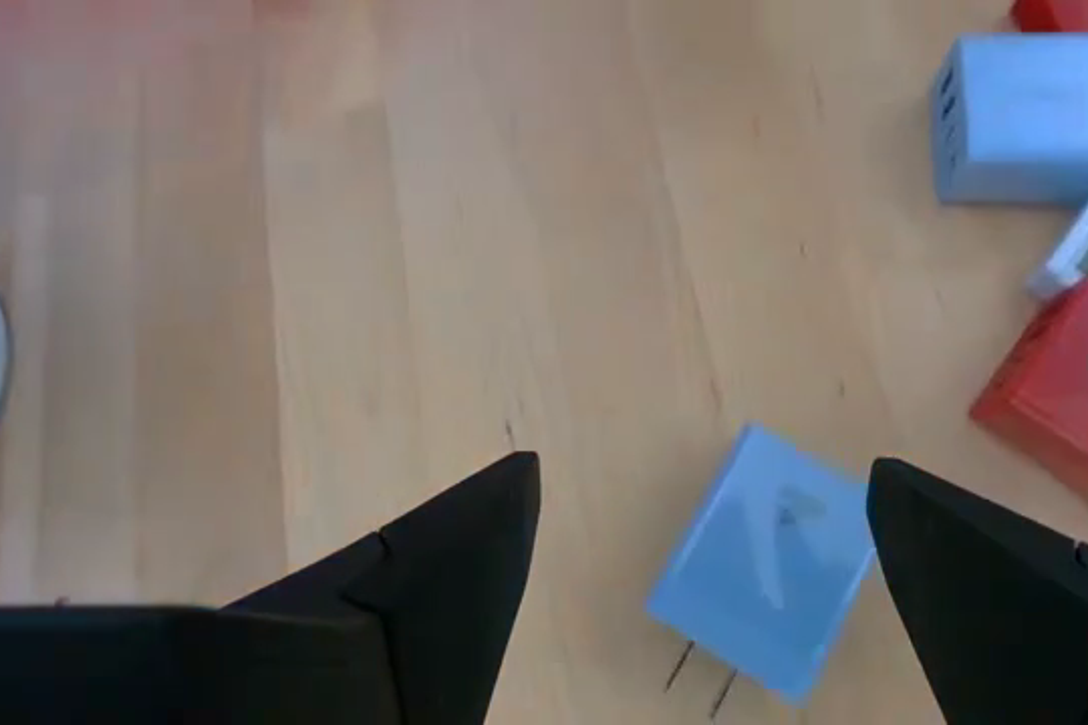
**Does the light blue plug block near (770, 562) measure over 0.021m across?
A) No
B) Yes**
B

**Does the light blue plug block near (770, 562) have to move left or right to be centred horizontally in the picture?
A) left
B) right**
A

